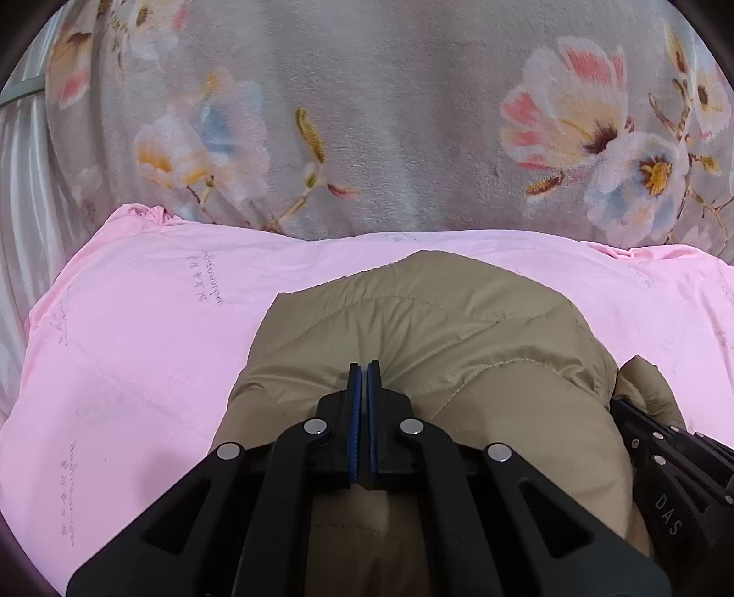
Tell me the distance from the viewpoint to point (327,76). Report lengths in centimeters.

21.8 centimeters.

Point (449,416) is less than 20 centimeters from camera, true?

Yes.

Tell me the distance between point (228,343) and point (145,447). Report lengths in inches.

4.6 inches.

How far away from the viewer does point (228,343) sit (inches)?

8.5 inches.

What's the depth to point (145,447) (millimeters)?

142 millimeters.

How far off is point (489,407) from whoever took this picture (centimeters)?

9.3 centimeters.

